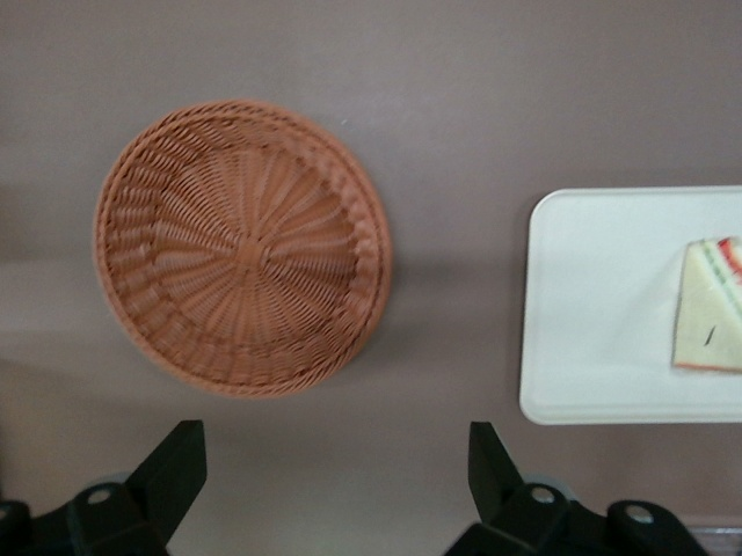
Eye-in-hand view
Can you estimate how wide the basket @ (x=244, y=249) actually is? 0.289 metres
i need the depth for the tray @ (x=591, y=301) 0.489 metres
